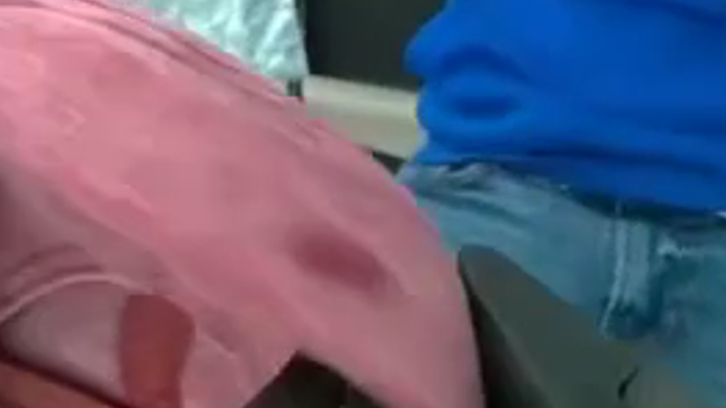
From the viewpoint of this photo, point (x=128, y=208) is nine centimetres away.
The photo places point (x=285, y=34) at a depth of two hundred seventy-one centimetres.
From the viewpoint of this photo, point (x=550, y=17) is sixty-five centimetres away.
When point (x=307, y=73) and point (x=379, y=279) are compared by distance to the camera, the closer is point (x=379, y=279).
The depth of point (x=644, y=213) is sixty-one centimetres.
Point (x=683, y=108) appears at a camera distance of sixty centimetres.
